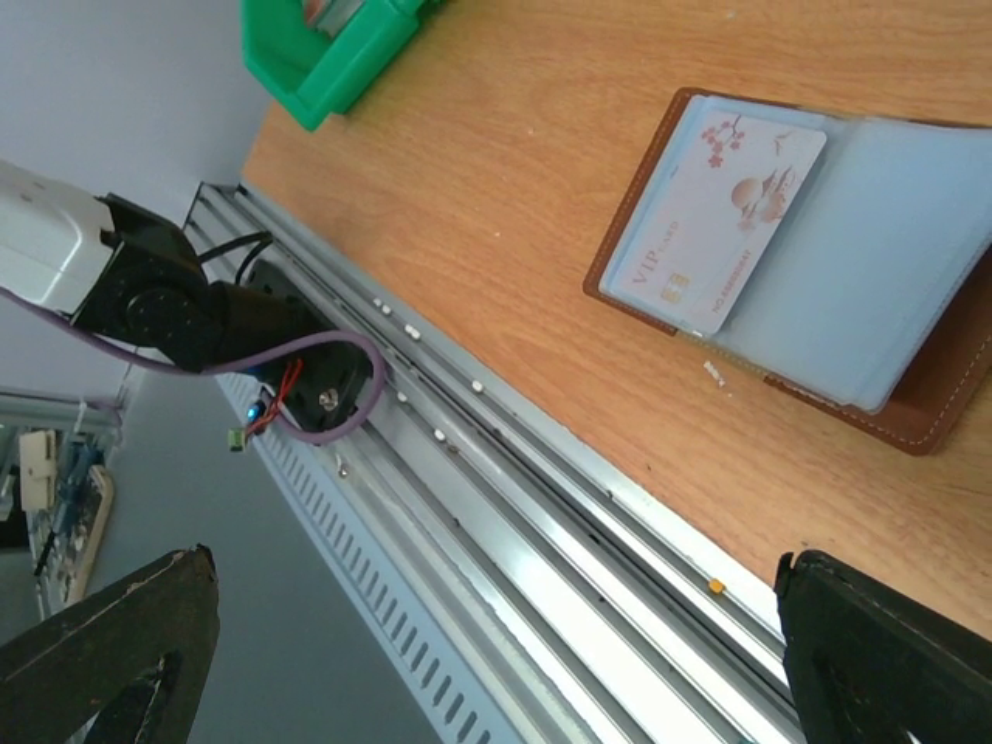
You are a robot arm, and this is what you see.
<question>Please say distance from gripper finger tip until the card holder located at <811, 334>. [cm] Leave out the unit.</question>
<answer>16.2</answer>
<question>What move do the gripper fingers need, in their own frame, to reach the white credit card located at <741, 169>, in cm?</question>
<answer>right by 9.9 / up by 3.7 / forward by 18.5</answer>
